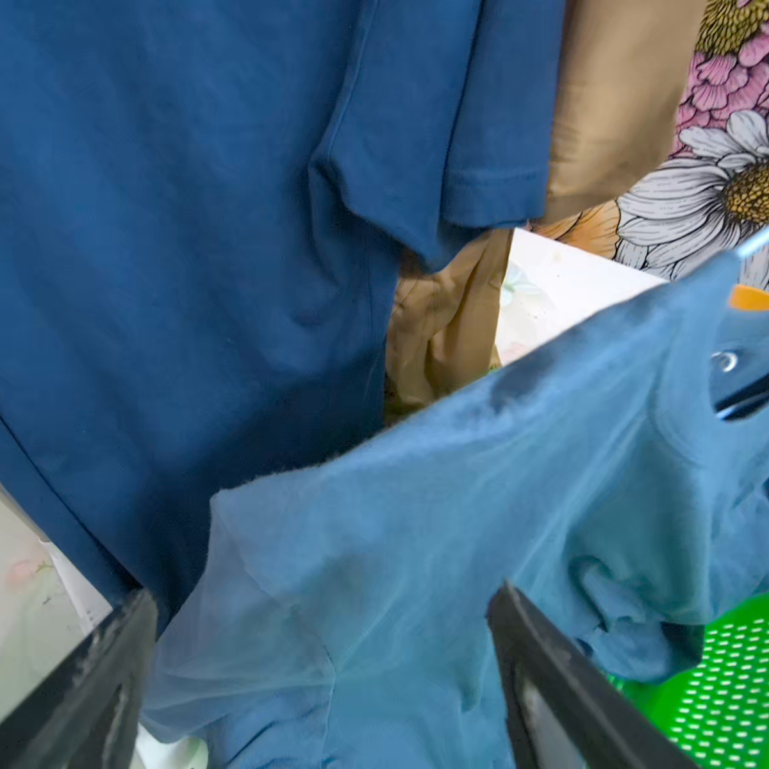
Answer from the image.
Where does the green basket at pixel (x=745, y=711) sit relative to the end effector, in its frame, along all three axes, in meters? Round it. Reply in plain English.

Head 0.25 meters to the right, 0.20 meters down and 0.08 meters forward.

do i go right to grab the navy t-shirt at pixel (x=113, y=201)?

No

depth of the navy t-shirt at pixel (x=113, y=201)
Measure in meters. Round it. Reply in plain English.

Around 0.23 meters.

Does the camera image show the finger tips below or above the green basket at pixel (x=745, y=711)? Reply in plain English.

In the camera image, the finger tips are above the green basket at pixel (x=745, y=711).

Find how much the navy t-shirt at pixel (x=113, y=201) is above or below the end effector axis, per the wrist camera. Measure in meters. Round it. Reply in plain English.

Moving 0.06 meters up aligns it.

